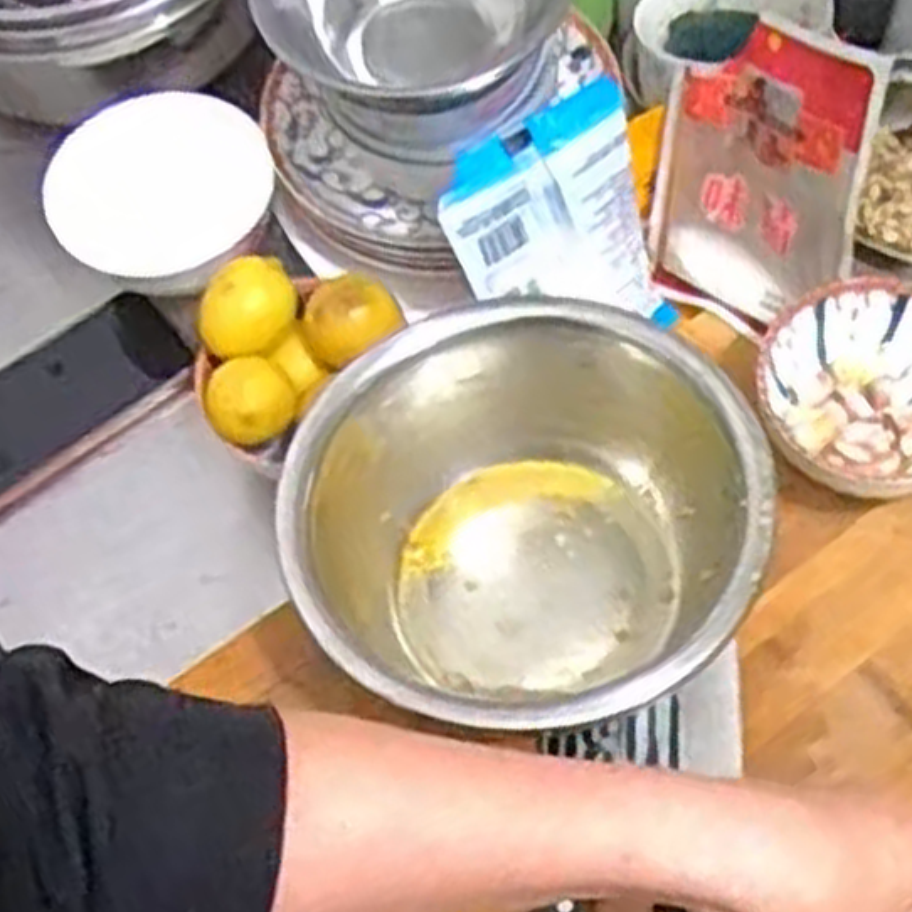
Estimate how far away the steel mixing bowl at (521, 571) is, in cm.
61.7
